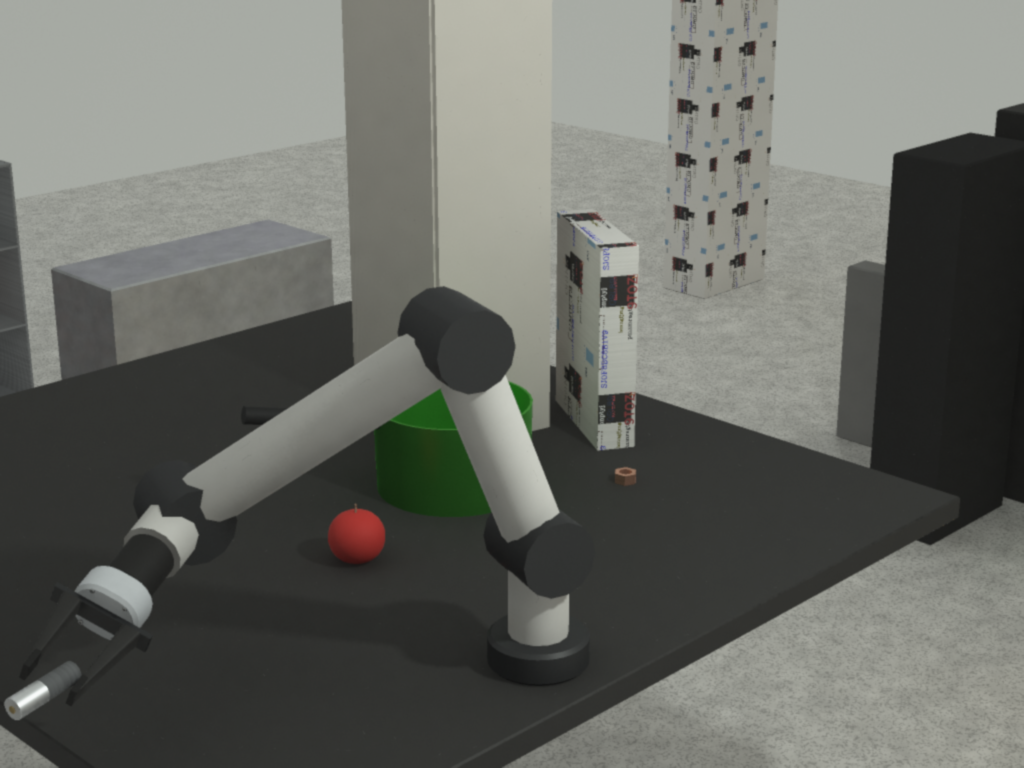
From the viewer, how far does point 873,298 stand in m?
4.224

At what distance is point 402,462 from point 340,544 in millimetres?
179

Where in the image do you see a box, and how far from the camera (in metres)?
[596,327], 2.259 metres

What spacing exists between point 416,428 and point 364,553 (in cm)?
18.7

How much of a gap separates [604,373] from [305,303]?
1516mm

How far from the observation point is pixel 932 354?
12.058 feet

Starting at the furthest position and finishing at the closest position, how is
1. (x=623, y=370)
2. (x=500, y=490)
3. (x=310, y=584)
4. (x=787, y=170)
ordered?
(x=787, y=170)
(x=623, y=370)
(x=310, y=584)
(x=500, y=490)

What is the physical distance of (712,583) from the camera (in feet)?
6.353

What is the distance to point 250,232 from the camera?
12.176ft

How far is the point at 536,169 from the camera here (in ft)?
7.390

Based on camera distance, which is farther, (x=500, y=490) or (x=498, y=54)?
(x=498, y=54)

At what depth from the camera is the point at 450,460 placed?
6.819ft

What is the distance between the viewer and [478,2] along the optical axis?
213.3 centimetres

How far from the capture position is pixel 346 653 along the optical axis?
5.862ft

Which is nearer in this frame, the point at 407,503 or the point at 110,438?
the point at 407,503

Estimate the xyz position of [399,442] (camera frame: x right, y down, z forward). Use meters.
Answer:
(-0.136, 0.071, 2.094)

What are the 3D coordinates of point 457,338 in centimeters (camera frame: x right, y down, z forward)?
(-4.9, -4.1, 155.7)

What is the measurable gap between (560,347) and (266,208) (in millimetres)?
4375
